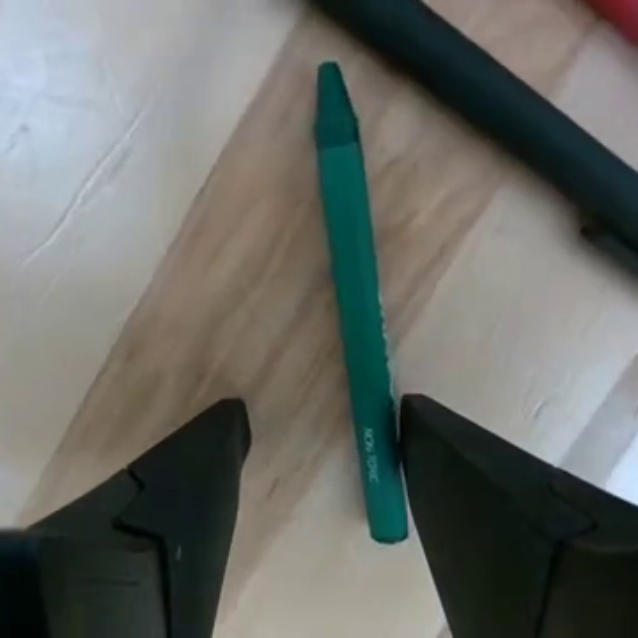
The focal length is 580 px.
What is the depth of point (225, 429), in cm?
8.8
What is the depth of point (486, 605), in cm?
7.2
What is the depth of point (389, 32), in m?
0.08
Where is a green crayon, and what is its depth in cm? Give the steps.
Position in the image: (355, 286)
Edges: (326, 62), (392, 543)
Span in the image = sqrt((392 - 326)^2 + (543 - 62)^2) = 486 px
True span: about 7.9 cm
Depth = focal length * true span / span in the image = 580 * 7.9 / 486 = 9.4 cm
